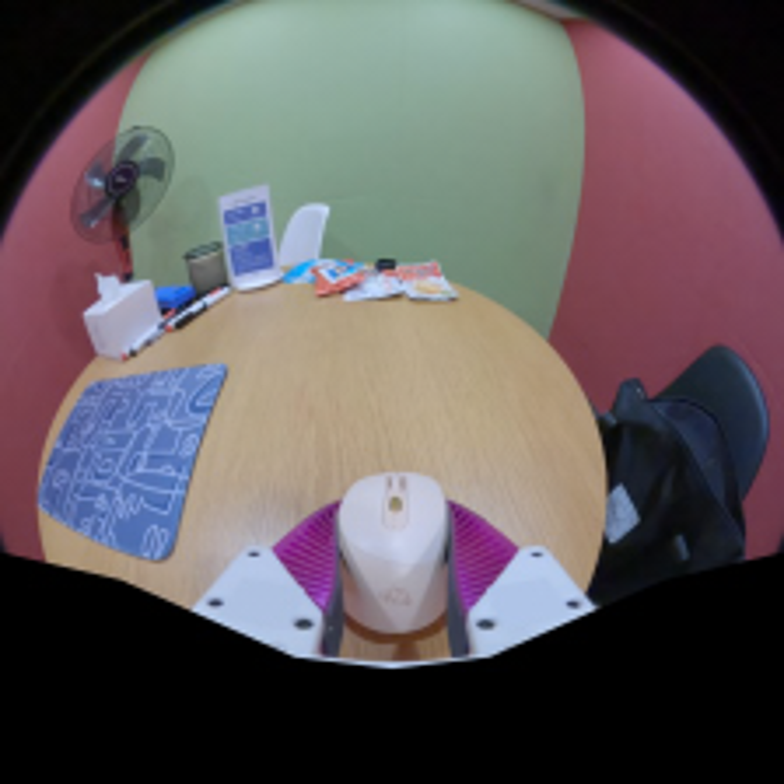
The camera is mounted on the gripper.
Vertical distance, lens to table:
7.9in
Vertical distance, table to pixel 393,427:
0.0in
